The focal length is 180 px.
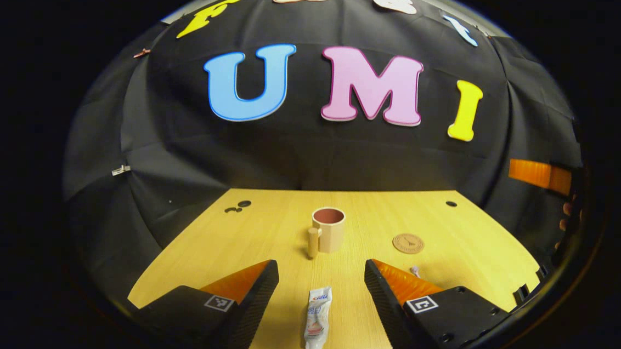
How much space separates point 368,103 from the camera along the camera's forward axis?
0.495 meters

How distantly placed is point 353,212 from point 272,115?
0.450 meters

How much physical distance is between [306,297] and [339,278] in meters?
0.086

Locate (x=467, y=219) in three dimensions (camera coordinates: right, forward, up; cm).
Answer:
(55.1, 41.6, -17.3)

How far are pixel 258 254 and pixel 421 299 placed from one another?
1.291 ft

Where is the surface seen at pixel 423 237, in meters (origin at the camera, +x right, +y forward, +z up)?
(0.316, 0.388, -0.198)

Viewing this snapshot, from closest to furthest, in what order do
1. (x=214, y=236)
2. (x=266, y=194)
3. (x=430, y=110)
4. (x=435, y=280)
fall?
(x=435, y=280) → (x=214, y=236) → (x=430, y=110) → (x=266, y=194)

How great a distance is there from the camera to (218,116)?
54.6 centimetres

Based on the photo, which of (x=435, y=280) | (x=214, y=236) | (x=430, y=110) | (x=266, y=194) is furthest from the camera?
(x=266, y=194)

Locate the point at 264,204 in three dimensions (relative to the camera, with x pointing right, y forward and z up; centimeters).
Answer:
(-16.9, 61.2, -12.2)

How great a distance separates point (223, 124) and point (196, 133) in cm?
13.9

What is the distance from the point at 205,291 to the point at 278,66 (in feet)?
2.001

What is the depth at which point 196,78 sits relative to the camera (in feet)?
1.517

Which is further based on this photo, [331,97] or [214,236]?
[331,97]

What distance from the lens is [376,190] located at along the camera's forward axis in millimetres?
665

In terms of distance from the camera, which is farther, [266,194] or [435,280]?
[266,194]

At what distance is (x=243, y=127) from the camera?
57.0cm

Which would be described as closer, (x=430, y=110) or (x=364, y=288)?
(x=364, y=288)

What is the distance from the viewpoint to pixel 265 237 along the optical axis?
436 mm

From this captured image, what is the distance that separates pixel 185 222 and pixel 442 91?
1228 mm

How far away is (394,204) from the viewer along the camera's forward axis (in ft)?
1.908

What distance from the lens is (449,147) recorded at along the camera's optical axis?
0.531 metres

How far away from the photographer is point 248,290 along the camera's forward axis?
8.3cm
